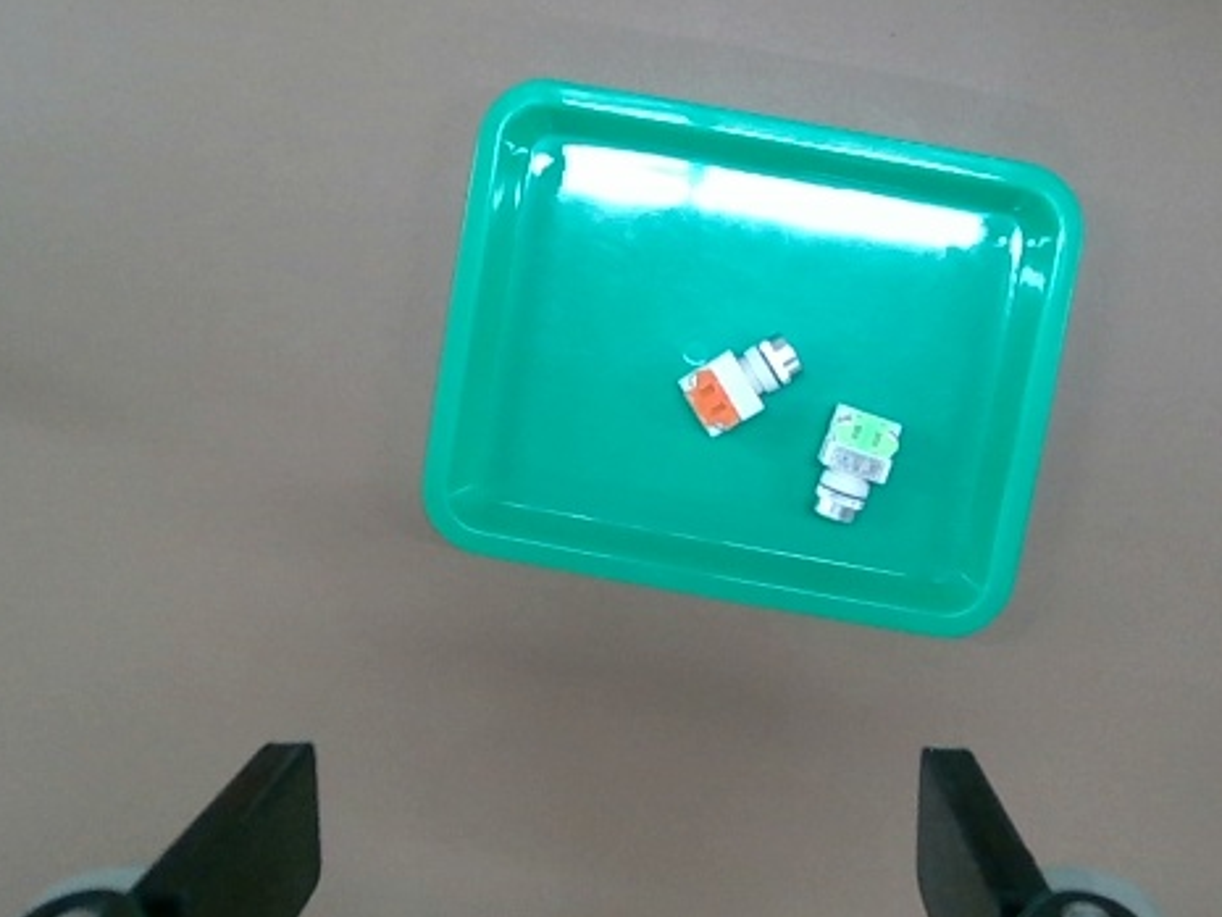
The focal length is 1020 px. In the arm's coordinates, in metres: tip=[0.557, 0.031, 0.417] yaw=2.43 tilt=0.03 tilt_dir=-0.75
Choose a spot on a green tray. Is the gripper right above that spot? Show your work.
Green tray: pixel (645, 235)
Spot straight below the gripper: (695, 428)
Error right in the image ≈ -0.027 m
Error up in the image ≈ 0.111 m
Image right, in the arm's axes = (cos(yaw), sin(yaw)) = (cos(2.43), sin(2.43)) = (-0.757, 0.653)
Image up, in the arm's axes = (-sin(yaw), cos(yaw)) = (-0.653, -0.757)
Move = error right × image right + error up × image up = -0.027 × (-0.757, 0.653) + 0.111 × (-0.653, -0.757) = (-0.052, -0.102) m
New position = tip + move = (0.557, 0.031) + (-0.052, -0.102) = (0.505, -0.071) m
Distance to move = √((-0.052)² + (-0.102)²) = 0.114 m
Lined up (within 0.02 m)? 0.114 ≥ 0.02, so no
